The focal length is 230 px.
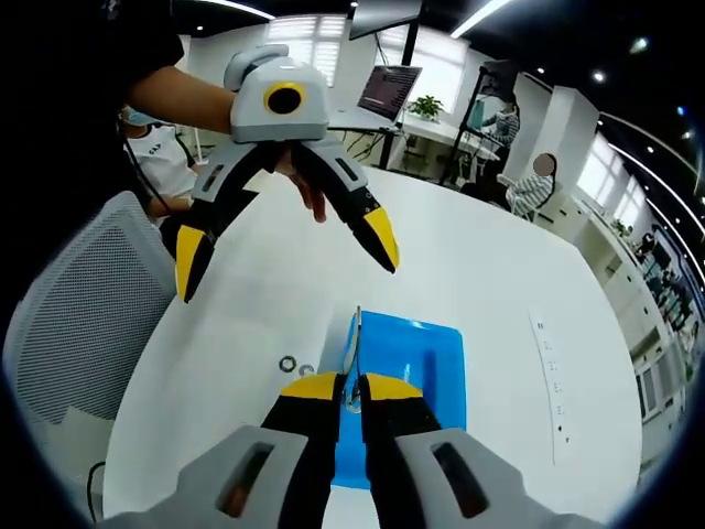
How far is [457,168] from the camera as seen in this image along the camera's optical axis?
6.544 ft

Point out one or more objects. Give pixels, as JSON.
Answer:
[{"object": "tweezers", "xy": [356, 342]}]

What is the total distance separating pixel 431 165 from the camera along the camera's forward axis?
8.216 feet

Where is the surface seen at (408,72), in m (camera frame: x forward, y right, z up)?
(0.553, 0.181, 0.658)

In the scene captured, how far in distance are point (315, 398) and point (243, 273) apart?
266 millimetres

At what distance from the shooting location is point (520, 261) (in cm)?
46.0

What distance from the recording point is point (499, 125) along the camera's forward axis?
4.644 feet

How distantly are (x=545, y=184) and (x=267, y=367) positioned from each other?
6.813 ft

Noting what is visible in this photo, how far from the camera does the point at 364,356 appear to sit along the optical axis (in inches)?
9.82

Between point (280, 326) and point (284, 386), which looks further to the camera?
point (280, 326)

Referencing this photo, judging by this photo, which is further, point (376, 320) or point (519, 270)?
point (519, 270)

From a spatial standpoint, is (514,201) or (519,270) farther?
(514,201)

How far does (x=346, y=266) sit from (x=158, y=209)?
72.6 centimetres

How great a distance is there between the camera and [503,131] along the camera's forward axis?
4.811 feet

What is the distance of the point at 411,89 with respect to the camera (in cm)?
55.9

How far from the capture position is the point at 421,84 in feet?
9.130

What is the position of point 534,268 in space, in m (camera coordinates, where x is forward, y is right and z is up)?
(0.456, 0.454, 0.004)

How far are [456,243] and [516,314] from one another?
0.632 ft
